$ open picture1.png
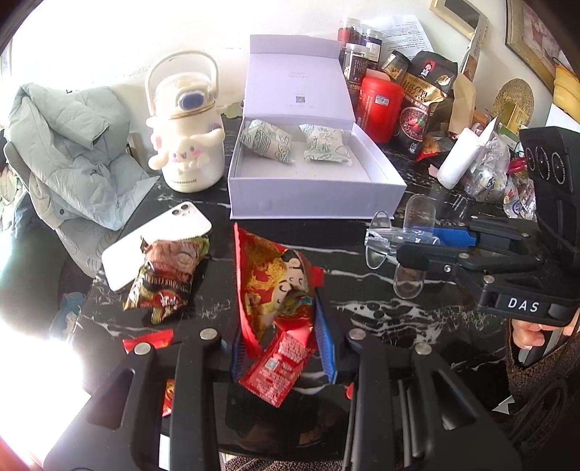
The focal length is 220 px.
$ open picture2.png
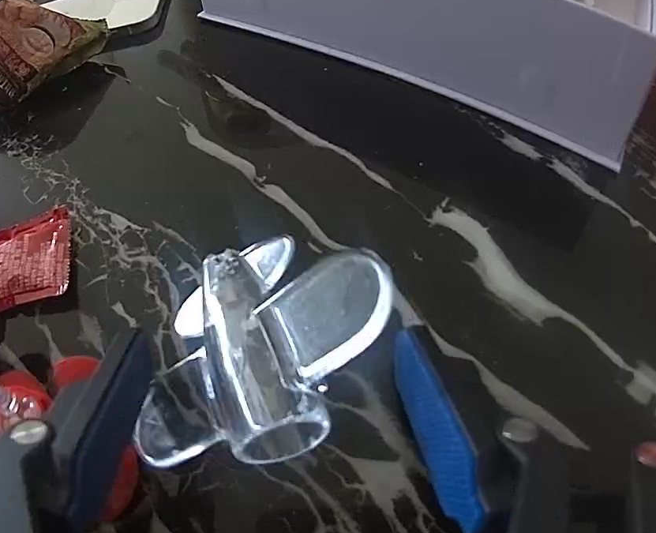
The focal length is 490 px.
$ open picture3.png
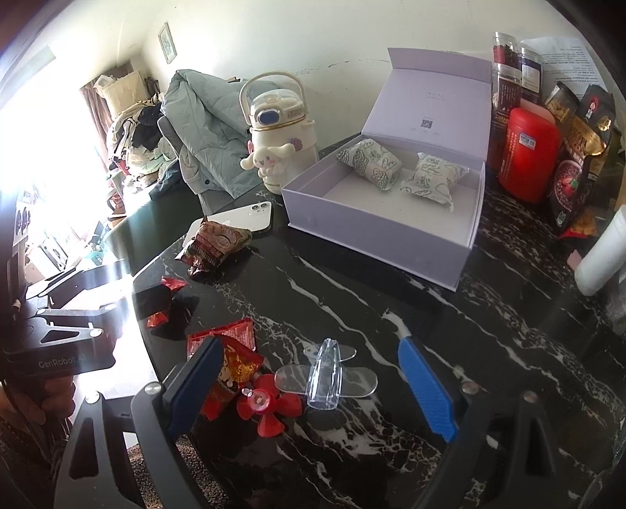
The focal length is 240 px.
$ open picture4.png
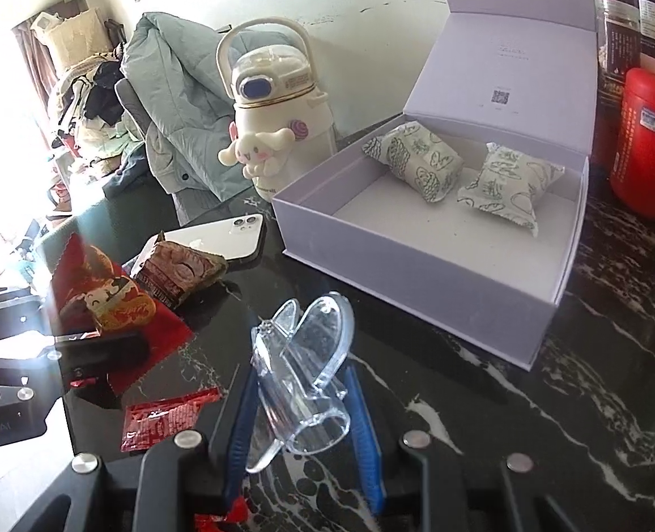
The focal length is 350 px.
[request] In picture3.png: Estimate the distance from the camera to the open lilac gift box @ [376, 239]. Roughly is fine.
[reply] 24 cm
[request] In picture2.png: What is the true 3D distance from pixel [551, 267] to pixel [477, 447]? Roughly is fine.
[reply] 9 cm
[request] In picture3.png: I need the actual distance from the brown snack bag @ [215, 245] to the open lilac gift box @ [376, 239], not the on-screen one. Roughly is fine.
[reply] 19 cm
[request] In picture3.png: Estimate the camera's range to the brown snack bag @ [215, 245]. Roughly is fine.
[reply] 29 cm
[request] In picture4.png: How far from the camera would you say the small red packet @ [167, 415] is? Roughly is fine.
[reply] 20 cm
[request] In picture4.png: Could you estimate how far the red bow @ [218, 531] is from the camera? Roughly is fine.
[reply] 14 cm
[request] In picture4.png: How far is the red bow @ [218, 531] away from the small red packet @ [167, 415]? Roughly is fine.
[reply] 9 cm
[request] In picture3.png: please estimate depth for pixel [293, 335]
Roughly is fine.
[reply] 22 cm
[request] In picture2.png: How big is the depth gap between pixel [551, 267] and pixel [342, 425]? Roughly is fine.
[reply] 2 cm
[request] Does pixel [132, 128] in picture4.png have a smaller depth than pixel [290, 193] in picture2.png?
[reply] Nope
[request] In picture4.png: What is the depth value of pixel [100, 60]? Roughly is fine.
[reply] 178 cm
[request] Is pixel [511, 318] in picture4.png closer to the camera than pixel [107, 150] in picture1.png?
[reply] Yep
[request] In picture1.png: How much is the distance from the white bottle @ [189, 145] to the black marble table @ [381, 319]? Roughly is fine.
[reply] 28 cm
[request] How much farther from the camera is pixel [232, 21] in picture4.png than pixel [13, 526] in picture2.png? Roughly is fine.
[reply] 97 cm
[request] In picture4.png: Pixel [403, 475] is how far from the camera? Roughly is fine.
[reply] 7 cm
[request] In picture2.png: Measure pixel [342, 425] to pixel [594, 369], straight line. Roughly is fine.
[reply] 8 cm
